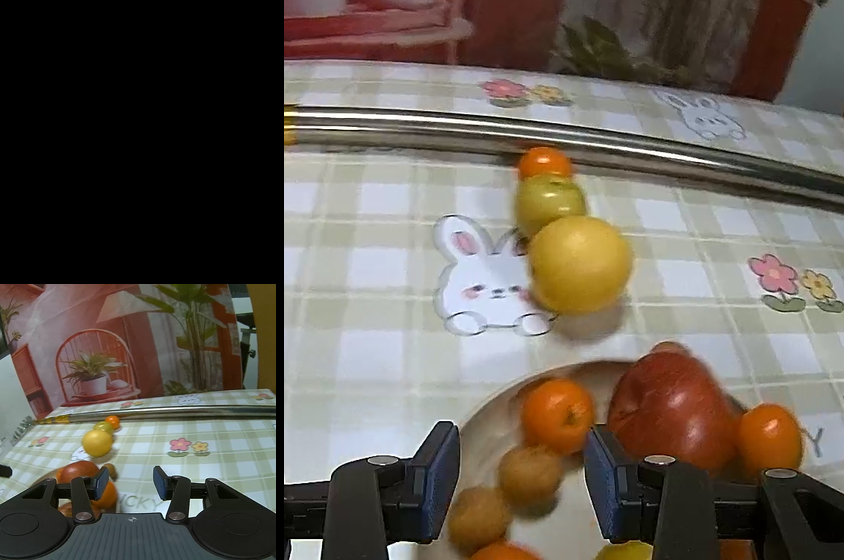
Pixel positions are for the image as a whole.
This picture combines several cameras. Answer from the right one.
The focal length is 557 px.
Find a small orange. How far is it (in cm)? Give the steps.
Position in the image: (544, 162)
Endpoints: (518, 165), (569, 160)
Size in the image = √((569 − 518)² + (165 − 160)²) = 51 px
Real size ≈ 3.5 cm
Distance from the camera = focal length × real size / size in the image = 557 × 3.5 / 51 = 38.2 cm
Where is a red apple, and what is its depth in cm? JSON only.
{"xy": [667, 411], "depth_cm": 22.1}
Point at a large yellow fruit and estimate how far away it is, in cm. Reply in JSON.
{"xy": [579, 264], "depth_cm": 28.9}
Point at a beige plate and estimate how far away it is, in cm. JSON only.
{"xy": [481, 422], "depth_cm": 24.3}
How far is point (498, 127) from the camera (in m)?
0.390
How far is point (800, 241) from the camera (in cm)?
41.0
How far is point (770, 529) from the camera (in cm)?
7.5
